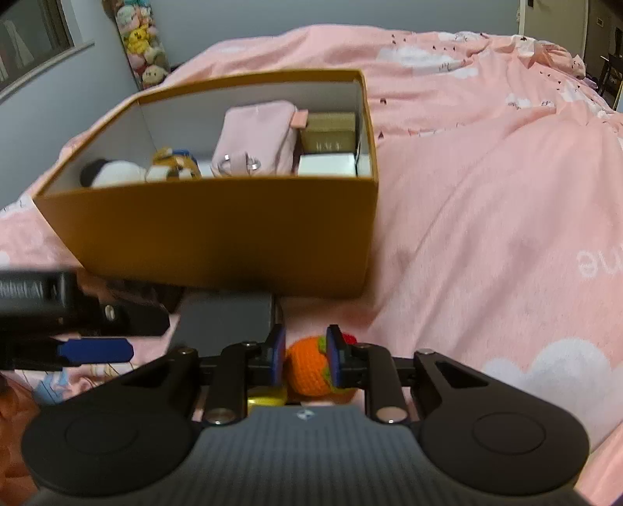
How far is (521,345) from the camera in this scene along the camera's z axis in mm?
113

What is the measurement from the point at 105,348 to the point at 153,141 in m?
0.311

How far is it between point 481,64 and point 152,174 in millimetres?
762

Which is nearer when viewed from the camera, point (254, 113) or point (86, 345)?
point (86, 345)

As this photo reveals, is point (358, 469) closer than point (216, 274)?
Yes

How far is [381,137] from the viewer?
1.128 feet

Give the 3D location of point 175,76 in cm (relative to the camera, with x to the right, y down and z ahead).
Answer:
(-39.3, -56.1, 68.7)

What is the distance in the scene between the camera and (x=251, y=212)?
0.164 meters

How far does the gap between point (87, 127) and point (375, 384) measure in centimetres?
195.0

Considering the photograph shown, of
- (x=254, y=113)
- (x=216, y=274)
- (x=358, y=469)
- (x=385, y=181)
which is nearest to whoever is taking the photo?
(x=358, y=469)

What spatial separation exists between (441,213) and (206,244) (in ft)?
0.546

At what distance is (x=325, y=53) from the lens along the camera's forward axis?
1.524 ft

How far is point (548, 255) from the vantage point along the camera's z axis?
0.124 metres

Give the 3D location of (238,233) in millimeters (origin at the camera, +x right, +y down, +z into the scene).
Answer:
(-42, -18, 180)

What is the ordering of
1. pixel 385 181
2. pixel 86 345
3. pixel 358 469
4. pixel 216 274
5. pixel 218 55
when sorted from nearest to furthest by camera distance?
1. pixel 358 469
2. pixel 86 345
3. pixel 216 274
4. pixel 385 181
5. pixel 218 55

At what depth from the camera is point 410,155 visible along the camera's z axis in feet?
0.848

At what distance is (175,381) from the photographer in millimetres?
66

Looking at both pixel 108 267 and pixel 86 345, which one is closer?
pixel 86 345

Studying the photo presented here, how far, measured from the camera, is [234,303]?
0.206 metres

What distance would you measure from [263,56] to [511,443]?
643 millimetres

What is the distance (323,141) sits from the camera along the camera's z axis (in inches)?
11.45

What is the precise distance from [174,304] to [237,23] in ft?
6.448

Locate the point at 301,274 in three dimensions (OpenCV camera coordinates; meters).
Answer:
(-0.003, 0.009, 0.208)
